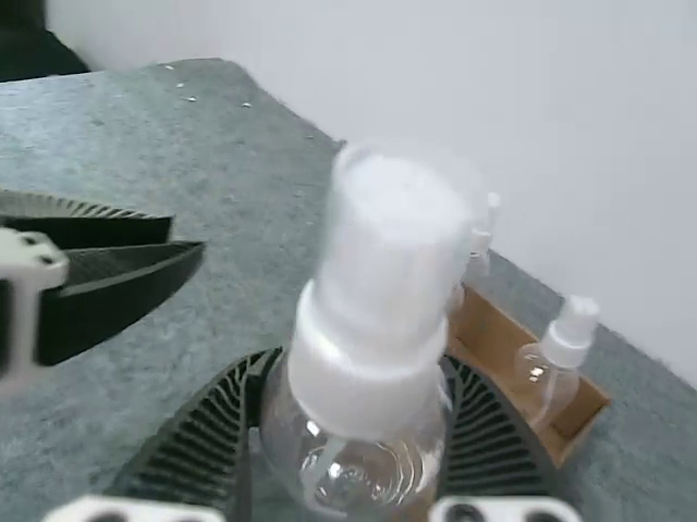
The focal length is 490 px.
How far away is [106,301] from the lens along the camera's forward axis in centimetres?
14.2

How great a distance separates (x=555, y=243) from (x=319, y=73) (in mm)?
340

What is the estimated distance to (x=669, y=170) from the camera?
378 mm

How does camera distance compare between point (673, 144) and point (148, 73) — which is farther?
point (148, 73)

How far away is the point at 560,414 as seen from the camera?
0.35 metres

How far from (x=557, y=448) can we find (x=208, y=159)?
1.388ft

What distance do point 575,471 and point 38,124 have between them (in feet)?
1.90

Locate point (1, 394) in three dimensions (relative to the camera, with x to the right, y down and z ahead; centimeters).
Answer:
(-9.6, 3.6, 13.2)

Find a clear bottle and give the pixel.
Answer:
(365, 360)

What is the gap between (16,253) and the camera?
123mm

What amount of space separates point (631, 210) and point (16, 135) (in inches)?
22.42

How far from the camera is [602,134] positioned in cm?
40.3

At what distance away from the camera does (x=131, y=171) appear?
1.572 ft

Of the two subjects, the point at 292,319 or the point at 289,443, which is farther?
the point at 292,319

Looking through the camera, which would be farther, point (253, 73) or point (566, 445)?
point (253, 73)

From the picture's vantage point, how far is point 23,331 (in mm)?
127

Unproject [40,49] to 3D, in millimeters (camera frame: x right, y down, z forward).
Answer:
(-568, -379, 872)

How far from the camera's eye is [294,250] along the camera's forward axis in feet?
1.47
